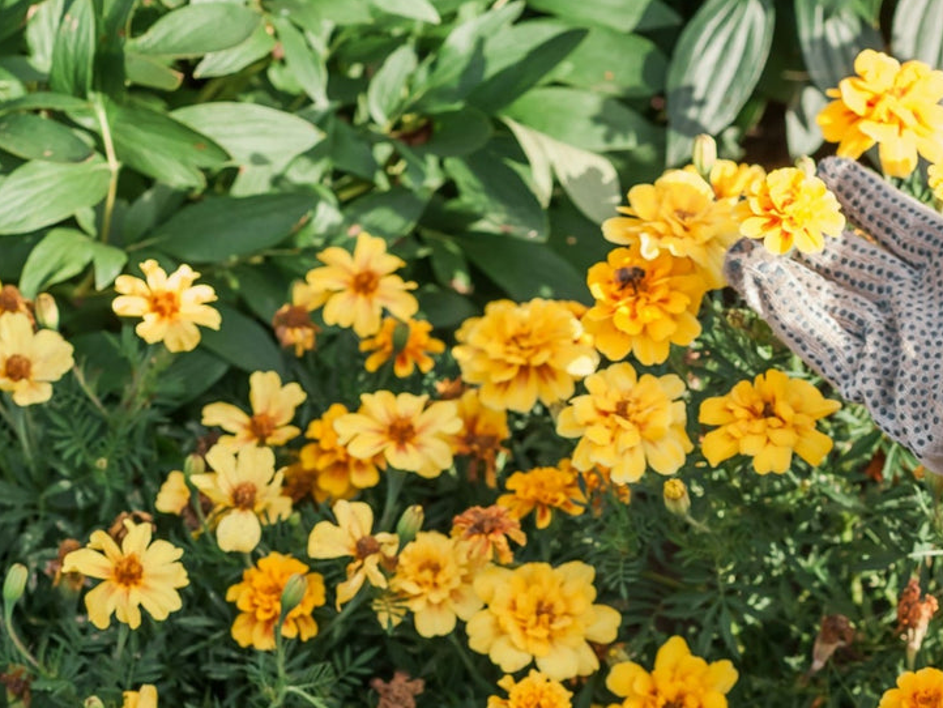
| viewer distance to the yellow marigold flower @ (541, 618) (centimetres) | 107 |
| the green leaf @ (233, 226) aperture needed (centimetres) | 4 |
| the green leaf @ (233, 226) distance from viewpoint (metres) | 1.33 |
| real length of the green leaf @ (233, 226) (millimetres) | 96 |
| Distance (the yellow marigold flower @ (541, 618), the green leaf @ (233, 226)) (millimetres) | 384 |
